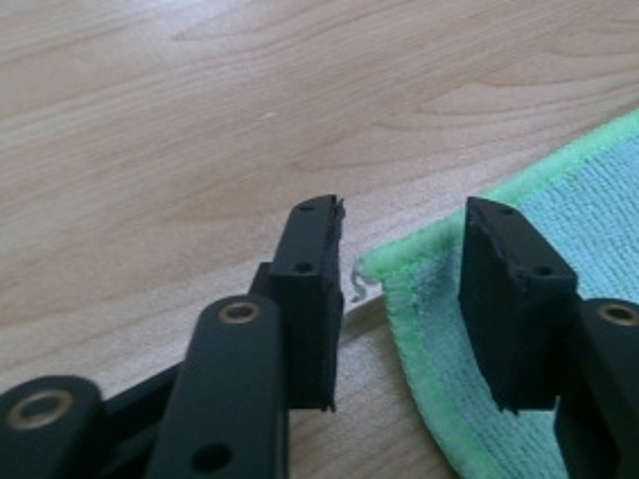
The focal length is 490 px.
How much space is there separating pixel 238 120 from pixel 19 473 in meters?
0.099

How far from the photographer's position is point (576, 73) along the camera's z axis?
14.6 centimetres

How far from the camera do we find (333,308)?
8.5 centimetres

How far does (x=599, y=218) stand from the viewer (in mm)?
110

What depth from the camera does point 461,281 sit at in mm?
97

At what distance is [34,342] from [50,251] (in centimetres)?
2.1

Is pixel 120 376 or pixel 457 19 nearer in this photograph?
pixel 120 376

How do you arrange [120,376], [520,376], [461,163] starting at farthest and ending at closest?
[461,163]
[120,376]
[520,376]

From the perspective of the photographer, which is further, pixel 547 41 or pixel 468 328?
pixel 547 41

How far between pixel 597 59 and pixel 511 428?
0.407 feet

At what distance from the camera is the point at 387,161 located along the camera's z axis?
0.129 m

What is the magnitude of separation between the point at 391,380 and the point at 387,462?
1.6 centimetres

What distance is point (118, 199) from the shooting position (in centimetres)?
12.2

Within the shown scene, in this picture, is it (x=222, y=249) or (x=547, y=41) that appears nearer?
(x=222, y=249)

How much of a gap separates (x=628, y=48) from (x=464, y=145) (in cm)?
7.5

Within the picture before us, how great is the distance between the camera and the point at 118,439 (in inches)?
2.57

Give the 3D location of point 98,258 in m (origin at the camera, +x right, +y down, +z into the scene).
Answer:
(-0.049, 0.004, 0.115)

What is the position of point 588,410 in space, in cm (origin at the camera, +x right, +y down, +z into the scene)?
(3.8, 2.4, 6.6)

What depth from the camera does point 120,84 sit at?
5.39 inches

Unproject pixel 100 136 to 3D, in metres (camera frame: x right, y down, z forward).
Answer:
(-0.055, -0.026, 0.130)

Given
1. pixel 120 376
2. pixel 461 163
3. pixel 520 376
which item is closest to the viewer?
pixel 520 376

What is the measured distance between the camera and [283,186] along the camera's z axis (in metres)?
0.125
